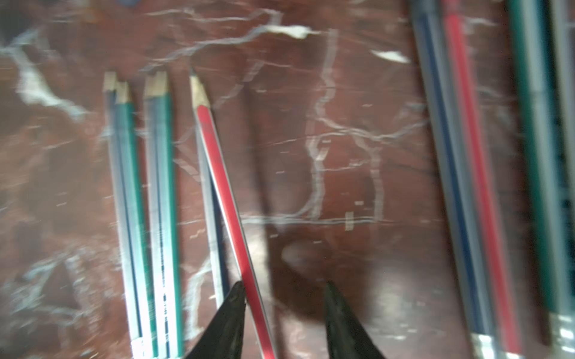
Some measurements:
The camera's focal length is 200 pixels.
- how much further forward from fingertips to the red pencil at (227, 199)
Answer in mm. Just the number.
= 34
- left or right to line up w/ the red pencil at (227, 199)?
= left
